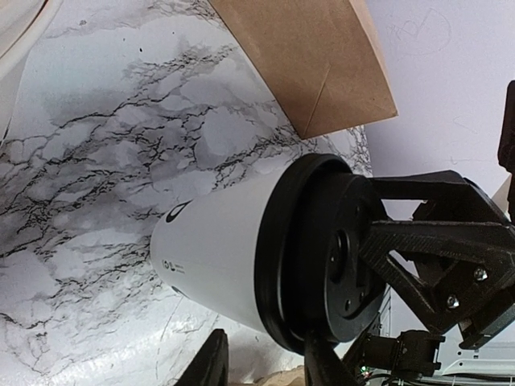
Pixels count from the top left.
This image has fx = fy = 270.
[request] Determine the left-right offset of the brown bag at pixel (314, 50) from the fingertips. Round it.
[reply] For the fingers to line up with the brown bag at pixel (314, 50), the hand should shift 2 in to the right.
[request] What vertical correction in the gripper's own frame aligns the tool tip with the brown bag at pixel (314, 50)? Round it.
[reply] In the gripper frame, the vertical correction needed to align with the brown bag at pixel (314, 50) is 5 in up.
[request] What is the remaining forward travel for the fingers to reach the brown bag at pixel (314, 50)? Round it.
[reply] To be level with the brown bag at pixel (314, 50), the gripper must still advance 8 in.
